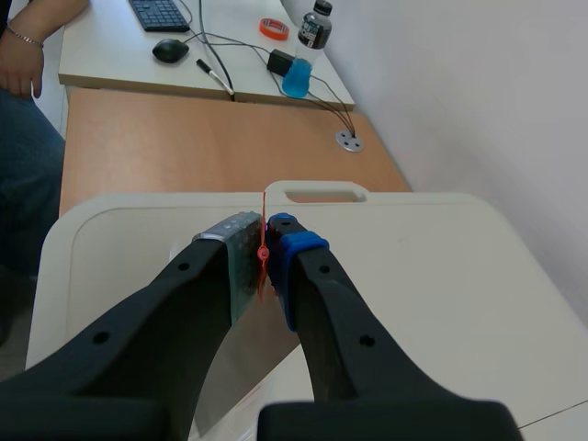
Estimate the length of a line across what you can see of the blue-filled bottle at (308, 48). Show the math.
Physical span ≈ 5.7 cm
Opposite edges: (298, 44), (321, 53)
Apparent span = √((321 − 298)² + (53 − 44)²) = 25 px
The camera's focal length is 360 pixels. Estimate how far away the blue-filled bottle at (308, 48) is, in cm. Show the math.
Depth = focal length × physical span ÷ apparent span = 360 × 5.7 ÷ 25 = 82.1 cm
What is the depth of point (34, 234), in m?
0.884
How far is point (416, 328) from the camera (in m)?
0.342
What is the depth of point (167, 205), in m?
0.332
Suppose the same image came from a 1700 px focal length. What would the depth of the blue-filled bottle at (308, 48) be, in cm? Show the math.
Depth = focal length × physical span ÷ apparent span = 1700 × 5.7 ÷ 25 = 387.6 cm
